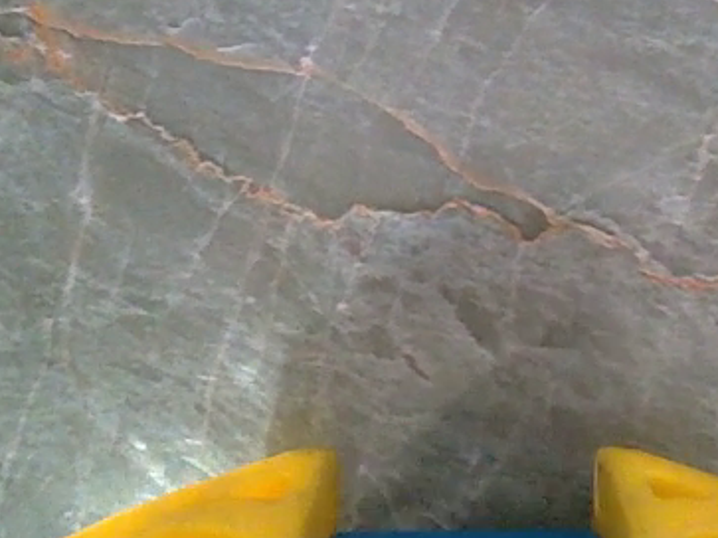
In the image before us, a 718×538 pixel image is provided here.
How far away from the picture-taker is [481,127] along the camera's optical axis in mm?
96

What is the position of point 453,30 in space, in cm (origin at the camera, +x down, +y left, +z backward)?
(-3.1, -1.2, -9.7)

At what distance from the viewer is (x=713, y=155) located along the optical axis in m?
0.092

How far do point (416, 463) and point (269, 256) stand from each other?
32 millimetres

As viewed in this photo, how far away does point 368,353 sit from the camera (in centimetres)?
10.0

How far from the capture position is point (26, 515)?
0.108 m

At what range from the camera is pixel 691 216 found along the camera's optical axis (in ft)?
0.303

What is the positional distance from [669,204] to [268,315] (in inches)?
2.08

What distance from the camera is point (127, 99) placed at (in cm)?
10.4

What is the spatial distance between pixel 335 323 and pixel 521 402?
25 mm

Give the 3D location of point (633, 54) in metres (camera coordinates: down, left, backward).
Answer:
(-0.027, -0.035, -0.093)

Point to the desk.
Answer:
(463, 26)

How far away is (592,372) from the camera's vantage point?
95mm

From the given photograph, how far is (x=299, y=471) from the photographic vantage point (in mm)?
87
